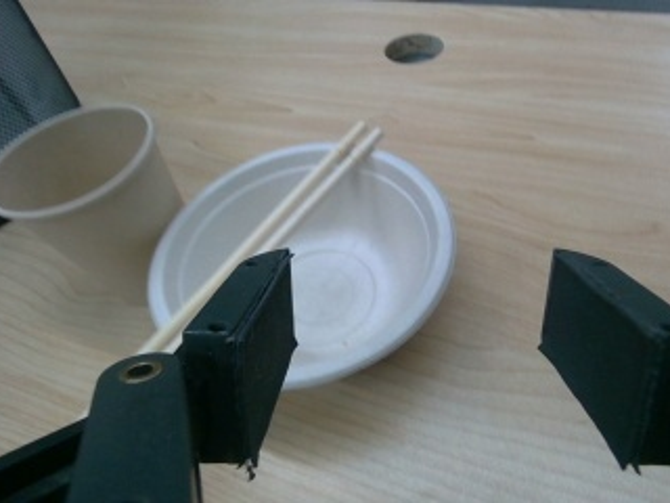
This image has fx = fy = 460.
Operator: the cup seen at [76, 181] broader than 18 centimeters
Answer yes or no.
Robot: no
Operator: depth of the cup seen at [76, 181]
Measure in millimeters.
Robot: ~236 millimeters
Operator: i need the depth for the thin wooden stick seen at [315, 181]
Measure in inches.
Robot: ~9.3 inches
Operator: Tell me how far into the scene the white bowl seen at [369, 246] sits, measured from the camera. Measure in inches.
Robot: ~10.0 inches
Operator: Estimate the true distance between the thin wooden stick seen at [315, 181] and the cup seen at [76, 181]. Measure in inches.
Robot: ~4.9 inches
